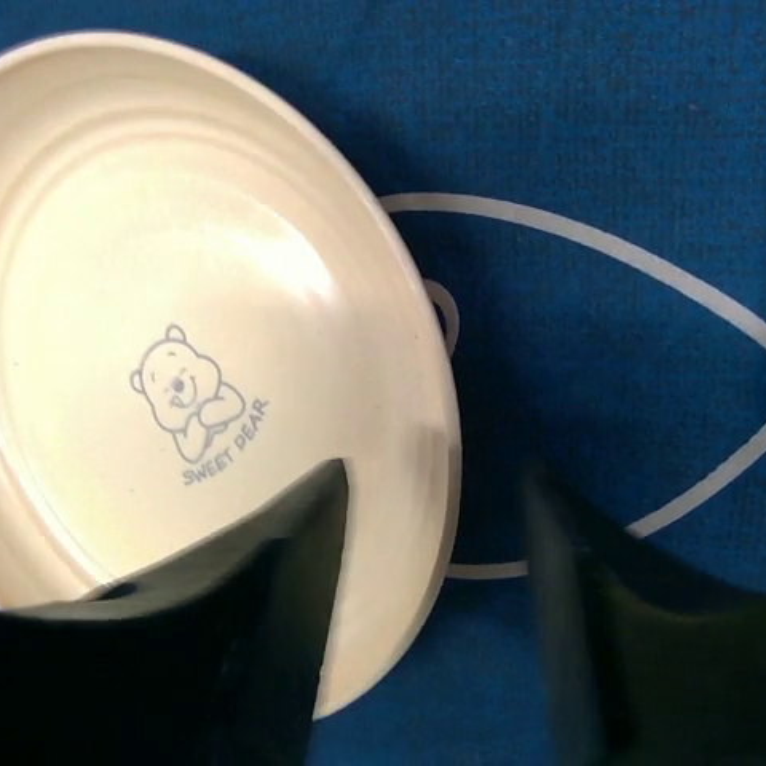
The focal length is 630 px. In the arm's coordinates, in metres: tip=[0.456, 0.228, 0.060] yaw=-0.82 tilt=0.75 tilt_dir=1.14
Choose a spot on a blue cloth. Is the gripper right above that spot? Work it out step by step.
Blue cloth: pixel (738, 150)
Spot straight below the gripper: (439, 464)
Offset right in the image ≈ 0.063 m
Offset up in the image ≈ 0.071 m
Image right, in the arm's axes = (cos(yaw), sin(yaw)) = (cos(-0.82), sin(-0.82)) = (0.682, -0.731)
Image up, in the arm's axes = (-sin(yaw), cos(yaw)) = (0.731, 0.682)
Move = offset right × image right + offset up × image up = 0.063 × (0.682, -0.731) + 0.071 × (0.731, 0.682) = (0.095, 0.002) m
Target = tip + move = (0.456, 0.228) + (0.095, 0.002) = (0.551, 0.230) m
Length of the move = √(0.095² + 0.002²) = 0.095 m
Lined up (within 0.02 m)? 0.095 ≥ 0.02, so no
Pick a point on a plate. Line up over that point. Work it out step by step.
Plate: pixel (189, 315)
Spot straight below the gripper: (439, 464)
Offset right in the image ≈ -0.089 m
Offset up in the image ≈ 0.034 m
Image right, in the arm's axes = (cos(yaw), sin(yaw)) = (cos(-0.82), sin(-0.82)) = (0.682, -0.731)
Image up, in the arm's axes = (-sin(yaw), cos(yaw)) = (0.731, 0.682)
Move = offset right × image right + offset up × image up = -0.089 × (0.682, -0.731) + 0.034 × (0.731, 0.682) = (-0.036, 0.088) m
Target = tip + move = (0.456, 0.228) + (-0.036, 0.088) = (0.420, 0.316) m
Length of the move = √((-0.036)² + 0.088²) = 0.095 m
Lined up to begin with (within 0.02 m)? 0.095 ≥ 0.02, so no
